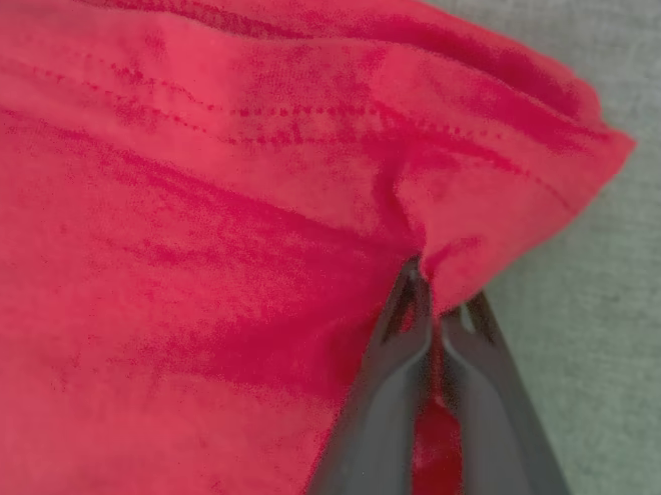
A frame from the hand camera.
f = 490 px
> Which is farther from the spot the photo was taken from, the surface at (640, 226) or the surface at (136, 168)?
the surface at (136, 168)
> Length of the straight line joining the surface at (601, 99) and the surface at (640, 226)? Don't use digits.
twenty-five millimetres
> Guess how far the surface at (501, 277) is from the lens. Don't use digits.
ninety millimetres
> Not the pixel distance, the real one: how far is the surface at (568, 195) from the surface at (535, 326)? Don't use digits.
twenty-six millimetres
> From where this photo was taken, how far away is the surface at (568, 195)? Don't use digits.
eighty-five millimetres
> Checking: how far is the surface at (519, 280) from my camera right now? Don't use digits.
eighty-nine millimetres
